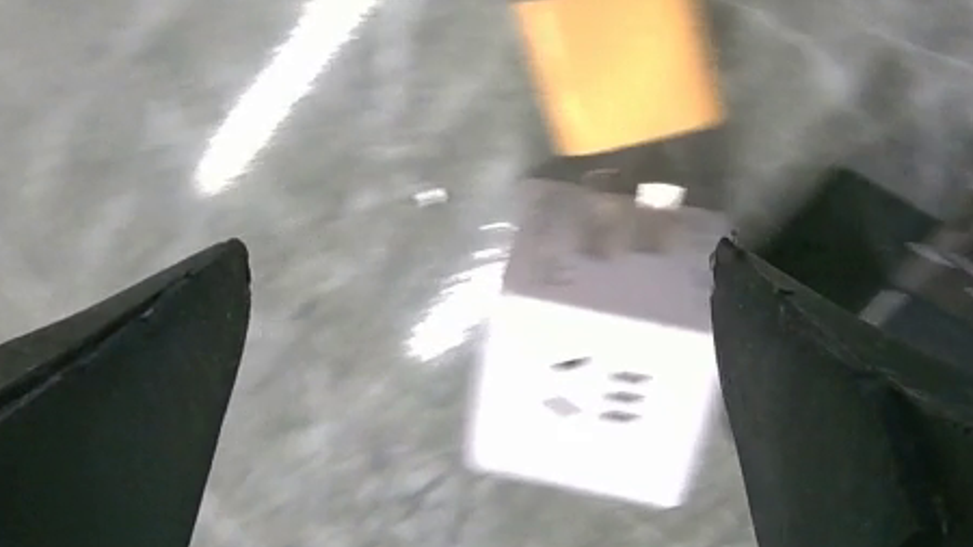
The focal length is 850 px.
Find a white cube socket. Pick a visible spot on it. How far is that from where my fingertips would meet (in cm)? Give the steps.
Where the fingertips would meet: pixel (474, 265), depth ≈ 14.9 cm
White cube socket: pixel (597, 385), depth ≈ 20.5 cm
Ahead = object depth - fingertip depth = 20.5 - 14.9 = 5.6 cm
Right of the fingertips ≈ 2.8 cm
Down from the fingertips ≈ 3.6 cm
Distance = sqrt(ahead^2 + right^2 + down^2) = sqrt(5.6^2 + 2.8^2 + 3.6^2) = 7.2 cm
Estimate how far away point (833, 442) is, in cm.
9.0
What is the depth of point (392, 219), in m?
0.265
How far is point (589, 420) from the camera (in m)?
0.210
